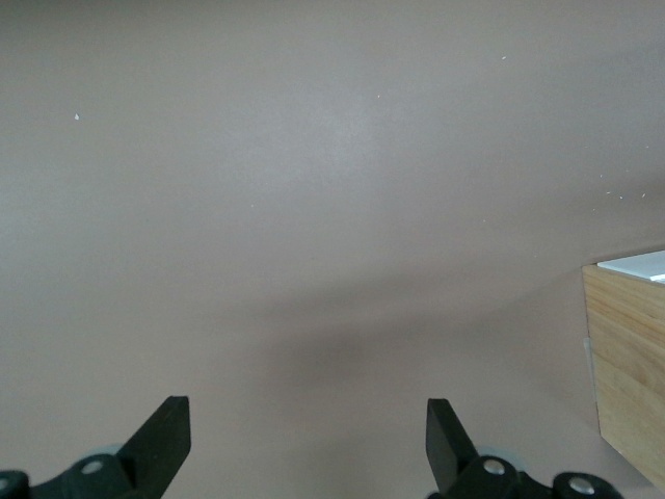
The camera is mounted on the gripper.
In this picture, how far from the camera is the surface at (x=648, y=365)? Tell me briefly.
The camera is 44.5 centimetres from the surface at (x=648, y=365).

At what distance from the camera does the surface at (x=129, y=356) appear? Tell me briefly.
Looks like 57.1 centimetres.

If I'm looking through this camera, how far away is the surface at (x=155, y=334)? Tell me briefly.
56.6 centimetres or so.

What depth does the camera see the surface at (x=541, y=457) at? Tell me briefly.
Its depth is about 57.9 centimetres.

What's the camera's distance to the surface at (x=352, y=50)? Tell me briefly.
It's 50.9 centimetres away.

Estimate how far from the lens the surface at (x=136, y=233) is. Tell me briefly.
Estimated at 54.7 centimetres.

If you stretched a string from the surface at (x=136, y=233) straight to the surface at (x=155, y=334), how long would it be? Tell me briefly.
It comes to 14.4 centimetres.

